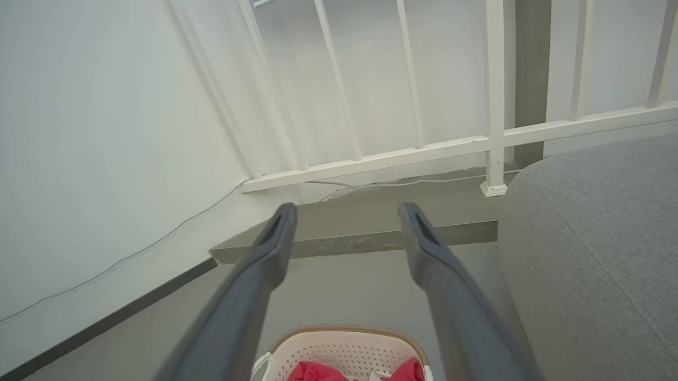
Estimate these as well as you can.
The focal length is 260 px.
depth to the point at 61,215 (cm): 72
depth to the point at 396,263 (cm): 76
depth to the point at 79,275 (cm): 78
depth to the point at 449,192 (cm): 87
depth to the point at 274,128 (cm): 99
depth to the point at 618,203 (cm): 28
